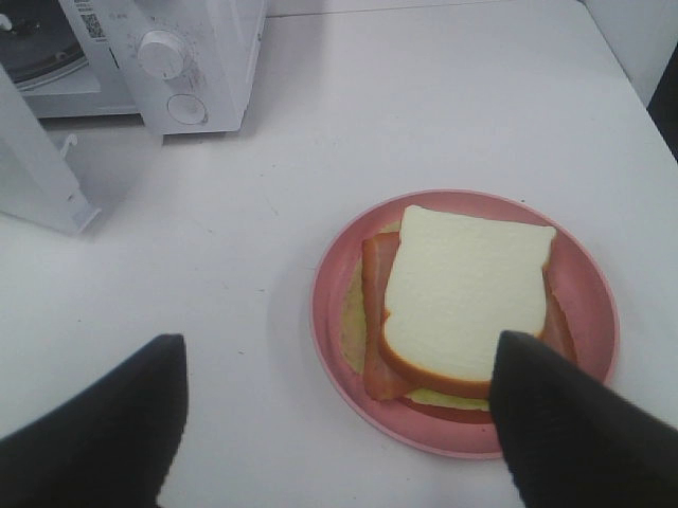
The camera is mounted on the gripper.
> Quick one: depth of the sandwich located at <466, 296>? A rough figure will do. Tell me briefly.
35 centimetres, roughly.
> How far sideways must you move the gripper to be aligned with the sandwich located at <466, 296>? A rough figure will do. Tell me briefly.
Best guess: 9 centimetres right.
